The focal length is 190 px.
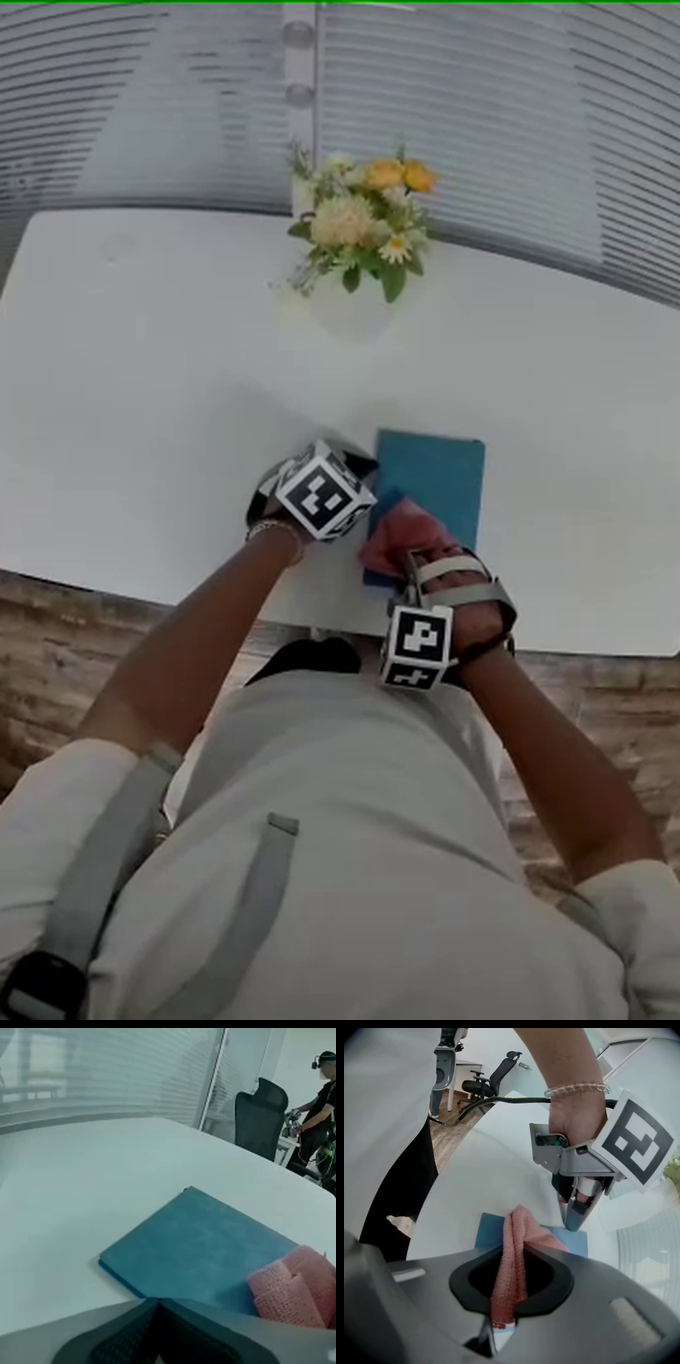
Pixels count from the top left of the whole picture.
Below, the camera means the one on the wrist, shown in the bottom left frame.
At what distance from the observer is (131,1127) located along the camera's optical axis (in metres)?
0.474

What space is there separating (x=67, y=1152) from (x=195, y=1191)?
20.2 cm

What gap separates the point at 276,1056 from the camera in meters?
2.055

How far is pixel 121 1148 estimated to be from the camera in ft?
1.091

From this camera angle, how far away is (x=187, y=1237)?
0.171 metres

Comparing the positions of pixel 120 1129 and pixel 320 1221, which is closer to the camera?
pixel 320 1221

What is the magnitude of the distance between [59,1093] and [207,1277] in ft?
1.453

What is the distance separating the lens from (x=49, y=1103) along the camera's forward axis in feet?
1.124

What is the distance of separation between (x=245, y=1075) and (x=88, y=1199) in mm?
1562

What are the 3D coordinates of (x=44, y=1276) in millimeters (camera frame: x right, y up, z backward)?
(-85, -55, -110)

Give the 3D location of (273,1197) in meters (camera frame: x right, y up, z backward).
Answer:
(0.188, -0.002, -0.322)

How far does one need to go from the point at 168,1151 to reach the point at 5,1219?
30.3 centimetres

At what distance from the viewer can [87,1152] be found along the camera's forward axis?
286 mm

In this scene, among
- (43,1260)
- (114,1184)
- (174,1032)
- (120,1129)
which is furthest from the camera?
(174,1032)

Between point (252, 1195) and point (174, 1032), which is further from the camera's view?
point (174, 1032)

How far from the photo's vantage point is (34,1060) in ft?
0.895

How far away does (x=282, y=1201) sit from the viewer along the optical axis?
12.56 inches
